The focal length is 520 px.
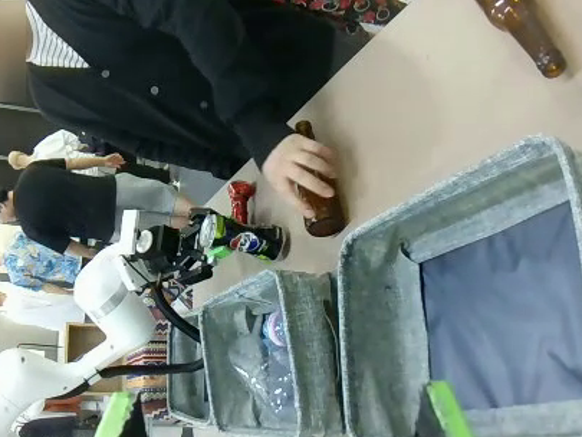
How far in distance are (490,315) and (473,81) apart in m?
0.245

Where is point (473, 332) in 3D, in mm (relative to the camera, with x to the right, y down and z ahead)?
(176, 108, 466)

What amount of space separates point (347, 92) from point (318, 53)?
363mm

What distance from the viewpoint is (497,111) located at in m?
0.480

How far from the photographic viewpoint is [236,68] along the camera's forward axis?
2.478ft

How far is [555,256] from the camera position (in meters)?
0.396

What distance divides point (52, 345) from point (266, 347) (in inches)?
215.90

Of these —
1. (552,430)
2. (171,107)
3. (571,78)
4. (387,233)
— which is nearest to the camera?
(552,430)

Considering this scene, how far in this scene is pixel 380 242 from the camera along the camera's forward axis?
0.543 metres

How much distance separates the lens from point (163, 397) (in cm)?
218.5

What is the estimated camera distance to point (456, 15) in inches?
21.40

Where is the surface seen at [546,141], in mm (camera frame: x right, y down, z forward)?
(182, -56, 335)

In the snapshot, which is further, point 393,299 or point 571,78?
point 393,299

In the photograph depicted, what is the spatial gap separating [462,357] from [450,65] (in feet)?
1.038

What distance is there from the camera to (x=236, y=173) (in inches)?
45.63

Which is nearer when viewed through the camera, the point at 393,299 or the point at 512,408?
the point at 512,408

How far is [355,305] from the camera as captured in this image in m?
0.534

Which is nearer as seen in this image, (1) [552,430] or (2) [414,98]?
(1) [552,430]

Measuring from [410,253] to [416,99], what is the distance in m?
0.188

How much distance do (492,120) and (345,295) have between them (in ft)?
0.775

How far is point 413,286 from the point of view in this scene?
1.791 ft

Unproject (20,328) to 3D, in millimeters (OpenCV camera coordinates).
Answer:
(-3127, 1246, 5312)

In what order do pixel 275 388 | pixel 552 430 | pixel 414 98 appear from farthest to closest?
pixel 275 388
pixel 414 98
pixel 552 430
